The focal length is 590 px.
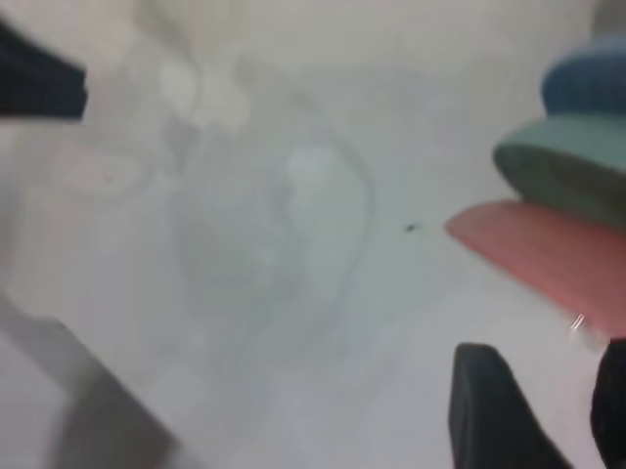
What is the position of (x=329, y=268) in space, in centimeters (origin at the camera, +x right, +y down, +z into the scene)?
(1.5, 2.1, 43.1)

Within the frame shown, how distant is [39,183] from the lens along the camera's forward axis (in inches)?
23.46

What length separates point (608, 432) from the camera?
0.121m

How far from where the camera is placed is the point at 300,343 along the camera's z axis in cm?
43.4

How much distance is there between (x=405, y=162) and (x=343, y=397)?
169 mm

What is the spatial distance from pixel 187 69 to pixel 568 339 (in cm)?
37.3

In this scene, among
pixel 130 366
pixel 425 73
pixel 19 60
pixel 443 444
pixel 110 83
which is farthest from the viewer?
pixel 110 83

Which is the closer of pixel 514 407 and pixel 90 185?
pixel 514 407

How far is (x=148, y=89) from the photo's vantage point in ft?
1.782

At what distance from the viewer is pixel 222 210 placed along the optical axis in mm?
485

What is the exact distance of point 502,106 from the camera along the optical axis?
38.8cm

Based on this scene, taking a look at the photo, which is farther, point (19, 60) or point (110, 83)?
point (110, 83)

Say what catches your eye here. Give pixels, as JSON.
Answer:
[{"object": "green plate", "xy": [567, 161]}]

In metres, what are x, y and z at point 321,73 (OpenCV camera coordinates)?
(0.010, -0.127, 0.457)

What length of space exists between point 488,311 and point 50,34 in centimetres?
51.8

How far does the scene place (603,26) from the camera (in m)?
0.365

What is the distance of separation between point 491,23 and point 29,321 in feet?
1.600

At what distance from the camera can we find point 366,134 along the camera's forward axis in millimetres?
431
